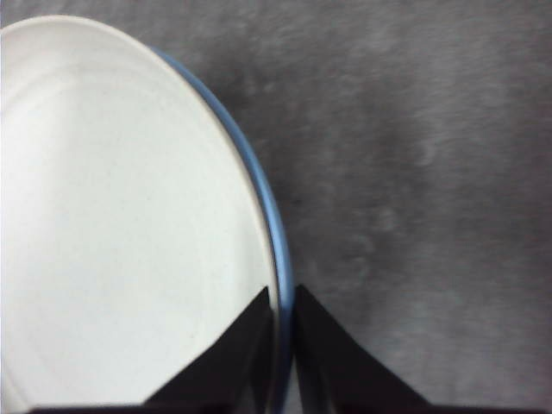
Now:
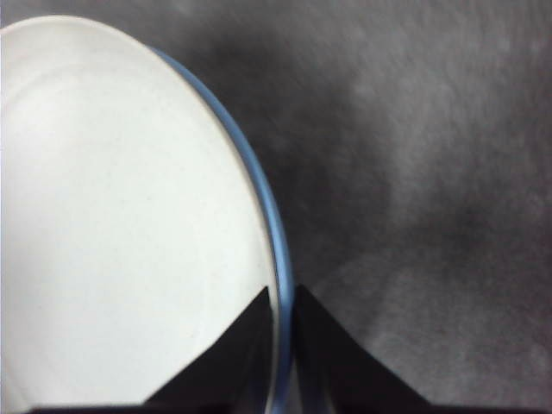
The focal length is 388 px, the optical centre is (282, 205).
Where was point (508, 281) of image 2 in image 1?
hidden
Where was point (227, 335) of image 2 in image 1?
on the gripper
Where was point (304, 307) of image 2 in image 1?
on the gripper
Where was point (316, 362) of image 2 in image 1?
on the gripper
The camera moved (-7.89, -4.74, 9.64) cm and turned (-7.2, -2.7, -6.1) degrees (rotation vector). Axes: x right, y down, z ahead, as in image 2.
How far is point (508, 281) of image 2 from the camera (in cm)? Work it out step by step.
In image 1: hidden, so can't triangulate
Estimated depth: about 14.0 cm
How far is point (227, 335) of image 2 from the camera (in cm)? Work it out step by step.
In image 1: it moves with the camera, so can't triangulate
Estimated depth: about 8.9 cm
